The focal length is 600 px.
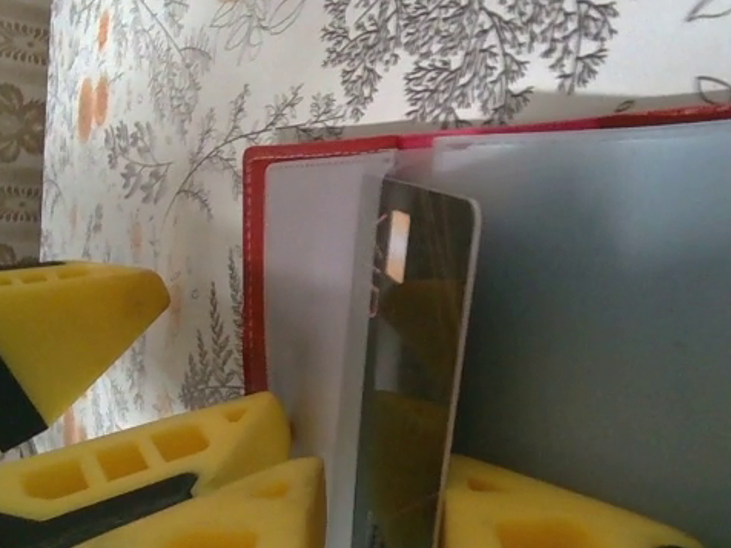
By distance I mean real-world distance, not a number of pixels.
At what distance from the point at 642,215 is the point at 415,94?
0.06 metres

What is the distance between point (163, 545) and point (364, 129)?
0.305ft

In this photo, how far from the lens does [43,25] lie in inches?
20.65

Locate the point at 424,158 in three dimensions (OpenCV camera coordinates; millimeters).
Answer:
(11, -21, 108)

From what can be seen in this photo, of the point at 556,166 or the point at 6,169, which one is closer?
the point at 556,166

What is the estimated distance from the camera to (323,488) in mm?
91

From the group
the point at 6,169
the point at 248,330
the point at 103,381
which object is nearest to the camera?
the point at 248,330

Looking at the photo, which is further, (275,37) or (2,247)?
(2,247)

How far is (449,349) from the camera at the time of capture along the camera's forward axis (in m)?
0.09

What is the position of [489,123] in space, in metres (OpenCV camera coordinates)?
(0.022, -0.026, 0.104)

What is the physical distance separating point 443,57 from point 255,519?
0.09 m

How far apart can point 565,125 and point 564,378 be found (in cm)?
3.8

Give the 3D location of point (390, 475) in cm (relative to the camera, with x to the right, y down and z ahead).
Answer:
(0.4, 3.3, 10.0)

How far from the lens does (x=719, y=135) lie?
0.07 meters

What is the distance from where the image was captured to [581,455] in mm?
86

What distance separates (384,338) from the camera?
0.331 ft

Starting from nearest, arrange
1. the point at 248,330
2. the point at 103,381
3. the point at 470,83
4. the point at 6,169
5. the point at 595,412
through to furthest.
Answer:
1. the point at 595,412
2. the point at 470,83
3. the point at 248,330
4. the point at 103,381
5. the point at 6,169

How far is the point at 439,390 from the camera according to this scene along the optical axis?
0.09 metres

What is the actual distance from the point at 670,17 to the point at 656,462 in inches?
2.32

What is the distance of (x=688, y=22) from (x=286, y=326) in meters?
0.11

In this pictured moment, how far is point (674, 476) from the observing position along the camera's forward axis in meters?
0.08

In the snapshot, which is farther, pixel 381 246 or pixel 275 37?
pixel 275 37

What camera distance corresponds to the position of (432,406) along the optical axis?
91 mm
